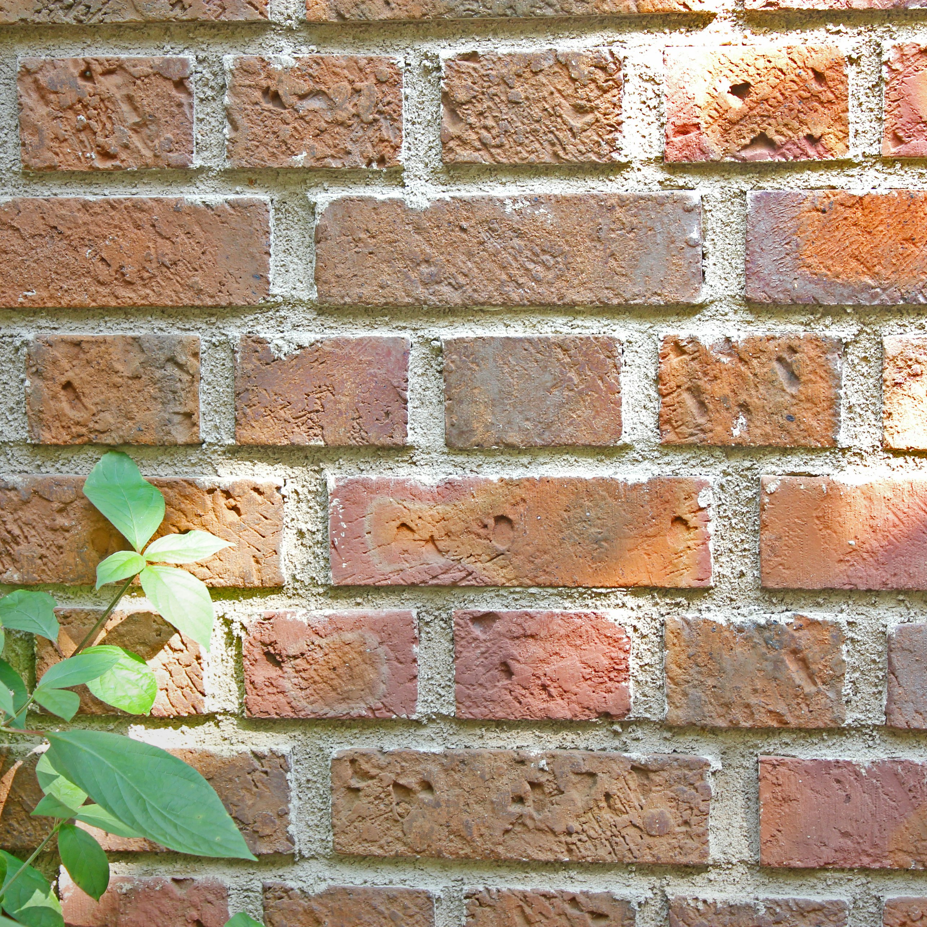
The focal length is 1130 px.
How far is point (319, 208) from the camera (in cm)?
64.1
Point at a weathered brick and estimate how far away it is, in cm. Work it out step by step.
Location: (509, 249)
Edge pixels: (315, 255), (699, 246)
Size in the image = √((699 - 315)² + (255 - 246)²) = 384 px
Physical size ≈ 21.7 cm
Distance = focal length · physical size / size in the image = 1130 · 21.7 / 384 = 63.9 cm
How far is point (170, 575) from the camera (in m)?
0.614
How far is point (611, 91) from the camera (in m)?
0.634
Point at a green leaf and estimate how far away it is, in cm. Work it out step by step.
Location: (148, 792)
Edge pixels: (50, 734), (254, 856)
Size in the image = √((254 - 50)² + (856 - 734)²) = 238 px
Physical size ≈ 11.0 cm
Distance = focal length · physical size / size in the image = 1130 · 11.0 / 238 = 52.2 cm
